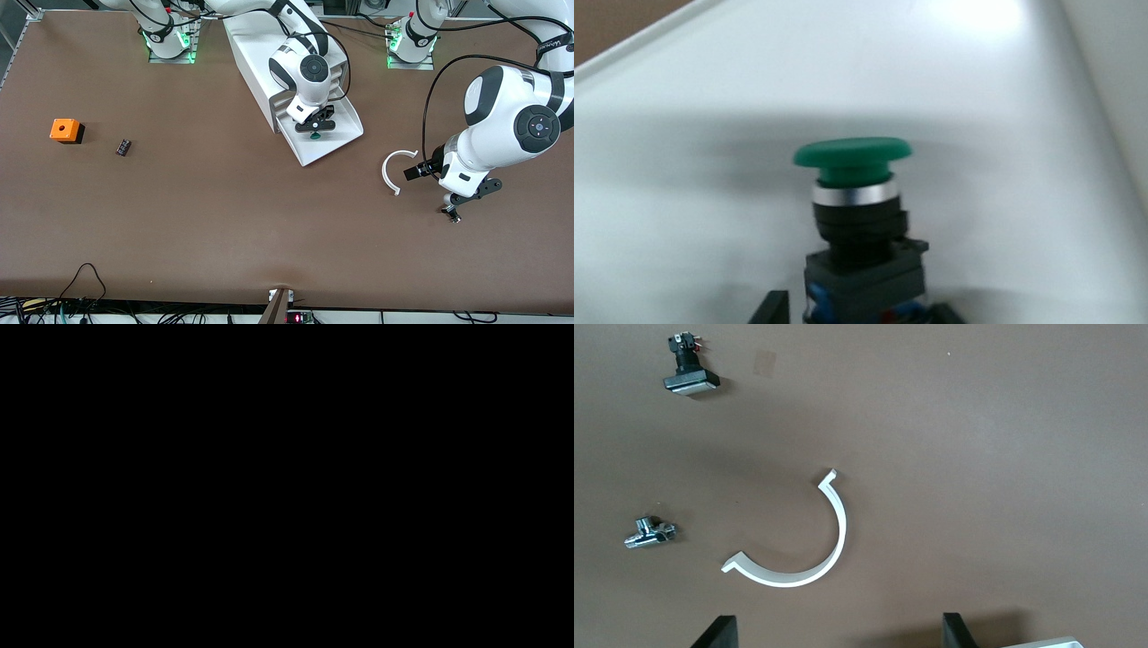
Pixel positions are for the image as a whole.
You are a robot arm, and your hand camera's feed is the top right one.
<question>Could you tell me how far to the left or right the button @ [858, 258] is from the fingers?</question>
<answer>0.1 cm left.</answer>
